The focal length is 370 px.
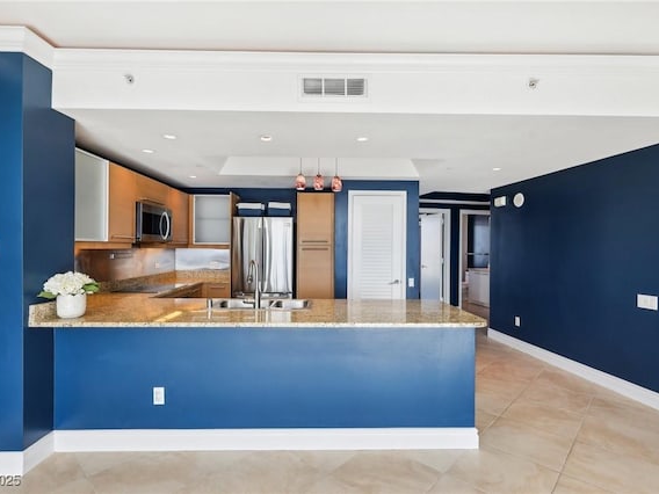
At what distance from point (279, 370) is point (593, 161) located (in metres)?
3.80

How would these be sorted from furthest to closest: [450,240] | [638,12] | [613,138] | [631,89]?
[450,240]
[613,138]
[631,89]
[638,12]

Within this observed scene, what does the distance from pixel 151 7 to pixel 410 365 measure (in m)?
2.64

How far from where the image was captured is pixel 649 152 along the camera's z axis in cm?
335

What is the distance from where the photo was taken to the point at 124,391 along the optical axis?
2.49 meters

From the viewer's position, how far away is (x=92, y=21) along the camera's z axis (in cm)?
201

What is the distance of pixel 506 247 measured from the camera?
5330 millimetres

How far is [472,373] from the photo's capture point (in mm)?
2612

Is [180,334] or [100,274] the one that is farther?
[100,274]

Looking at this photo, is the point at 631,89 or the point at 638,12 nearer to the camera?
the point at 638,12

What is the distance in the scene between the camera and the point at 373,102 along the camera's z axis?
2360mm

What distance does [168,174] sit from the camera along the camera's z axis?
4.46m

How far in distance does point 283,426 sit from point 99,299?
6.26ft

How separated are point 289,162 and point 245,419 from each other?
2.85 meters

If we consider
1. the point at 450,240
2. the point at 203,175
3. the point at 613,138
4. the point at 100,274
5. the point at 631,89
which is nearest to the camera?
the point at 631,89

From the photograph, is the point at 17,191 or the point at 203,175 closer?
the point at 17,191

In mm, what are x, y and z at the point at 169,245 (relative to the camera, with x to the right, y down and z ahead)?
(-1999, -21, 4601)

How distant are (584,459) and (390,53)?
2.89 metres

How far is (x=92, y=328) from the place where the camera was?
2466 millimetres

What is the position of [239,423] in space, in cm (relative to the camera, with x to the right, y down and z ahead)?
(-62, 121, 252)

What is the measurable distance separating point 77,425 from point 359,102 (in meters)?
2.83

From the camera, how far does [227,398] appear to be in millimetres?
2528

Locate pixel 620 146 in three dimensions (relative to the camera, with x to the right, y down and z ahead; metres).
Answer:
(2.57, -0.89, 3.29)
